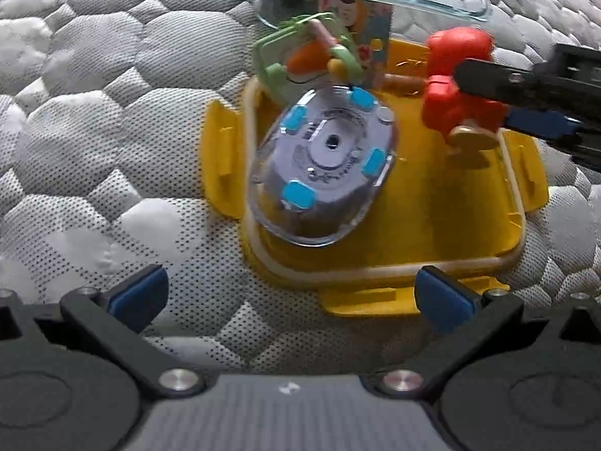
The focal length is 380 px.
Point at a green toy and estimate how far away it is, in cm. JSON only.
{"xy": [305, 54], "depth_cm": 19.5}
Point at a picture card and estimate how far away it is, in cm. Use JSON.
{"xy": [372, 34], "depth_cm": 22.6}
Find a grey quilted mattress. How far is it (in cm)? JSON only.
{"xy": [59, 64], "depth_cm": 20.8}
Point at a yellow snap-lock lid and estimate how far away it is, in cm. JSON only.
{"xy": [443, 213], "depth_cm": 21.4}
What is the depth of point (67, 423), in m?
0.042
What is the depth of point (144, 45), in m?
0.225
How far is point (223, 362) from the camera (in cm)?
16.7
